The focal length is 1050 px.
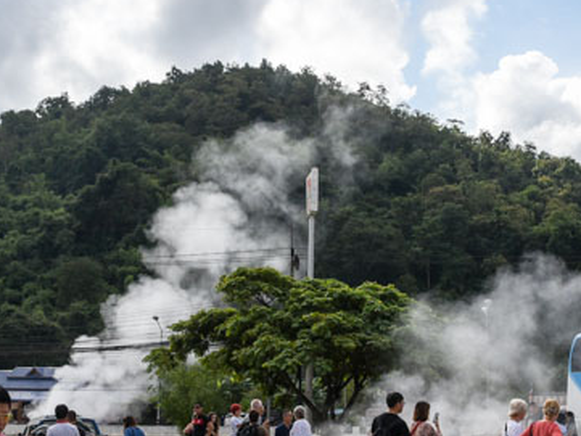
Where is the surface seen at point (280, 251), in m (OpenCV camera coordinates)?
(-0.55, 2.27, 69.49)

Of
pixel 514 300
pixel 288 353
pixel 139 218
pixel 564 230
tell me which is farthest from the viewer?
pixel 139 218

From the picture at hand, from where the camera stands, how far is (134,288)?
6987 cm

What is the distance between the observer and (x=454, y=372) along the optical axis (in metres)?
31.5

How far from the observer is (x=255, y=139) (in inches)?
3179

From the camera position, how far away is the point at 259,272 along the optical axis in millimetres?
33537

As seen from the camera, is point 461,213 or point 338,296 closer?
point 338,296

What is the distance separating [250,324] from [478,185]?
36.7 metres

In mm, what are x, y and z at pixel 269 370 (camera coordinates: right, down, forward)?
(-575, 4442, 30400)

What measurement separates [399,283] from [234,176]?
20198 millimetres

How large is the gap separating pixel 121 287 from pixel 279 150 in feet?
53.0

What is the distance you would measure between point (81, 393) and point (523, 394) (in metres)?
32.3

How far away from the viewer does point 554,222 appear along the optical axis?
2172 inches

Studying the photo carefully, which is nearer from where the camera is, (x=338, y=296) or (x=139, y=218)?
(x=338, y=296)

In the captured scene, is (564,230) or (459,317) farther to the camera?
(564,230)

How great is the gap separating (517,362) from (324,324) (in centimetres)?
857

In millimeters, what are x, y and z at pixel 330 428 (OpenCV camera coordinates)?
(1243, 6439, 31733)

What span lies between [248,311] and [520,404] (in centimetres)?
2059

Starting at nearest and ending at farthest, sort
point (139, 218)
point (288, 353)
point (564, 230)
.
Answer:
point (288, 353) < point (564, 230) < point (139, 218)

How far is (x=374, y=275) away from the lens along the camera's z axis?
207 ft

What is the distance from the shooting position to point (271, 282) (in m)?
33.5

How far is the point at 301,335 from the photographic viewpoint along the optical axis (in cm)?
3057

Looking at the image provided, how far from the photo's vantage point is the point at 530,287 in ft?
145
